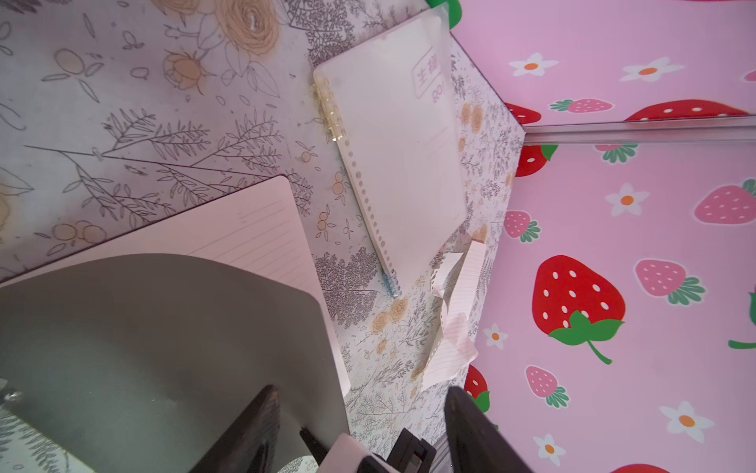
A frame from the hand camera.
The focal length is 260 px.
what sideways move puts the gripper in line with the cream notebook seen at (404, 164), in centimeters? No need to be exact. Close to 4 cm right.
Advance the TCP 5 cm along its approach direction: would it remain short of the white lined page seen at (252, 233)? Yes
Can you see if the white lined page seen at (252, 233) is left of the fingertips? Yes
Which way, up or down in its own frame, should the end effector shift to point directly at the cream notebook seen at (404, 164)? Shift up.
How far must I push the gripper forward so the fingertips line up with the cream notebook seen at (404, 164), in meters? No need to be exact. Approximately 0.23 m.
